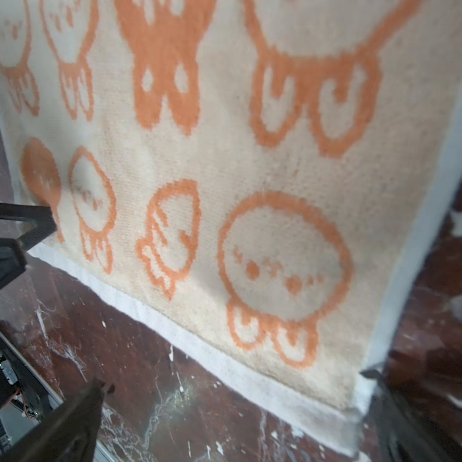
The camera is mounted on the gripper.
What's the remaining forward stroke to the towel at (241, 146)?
4 centimeters
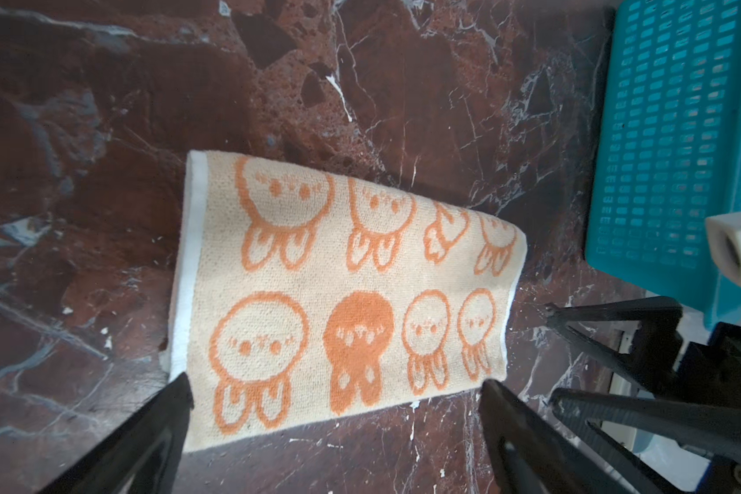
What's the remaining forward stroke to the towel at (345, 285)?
8 centimeters
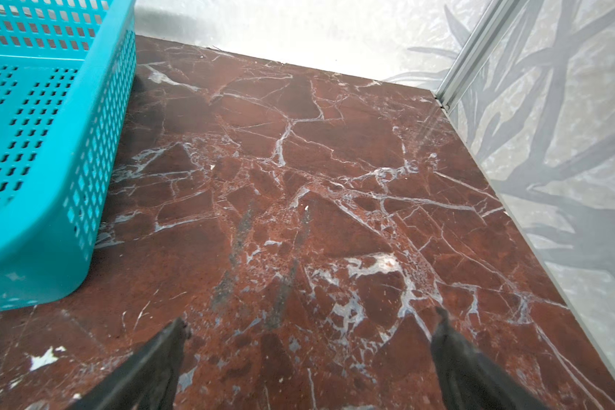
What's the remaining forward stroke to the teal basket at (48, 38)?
27 centimeters
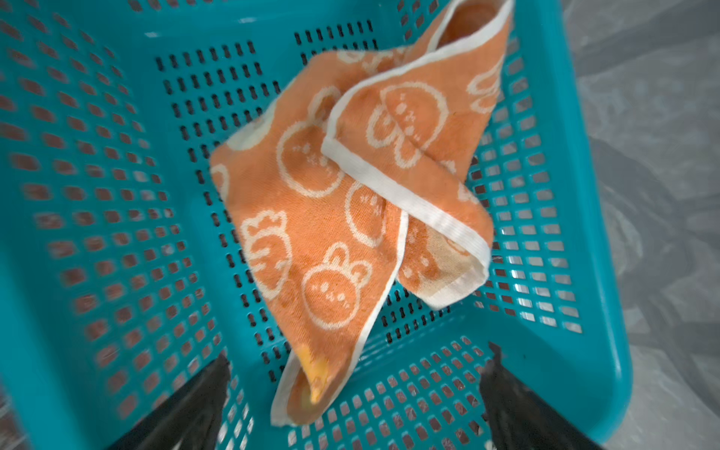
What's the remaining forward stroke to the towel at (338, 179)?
11 centimeters
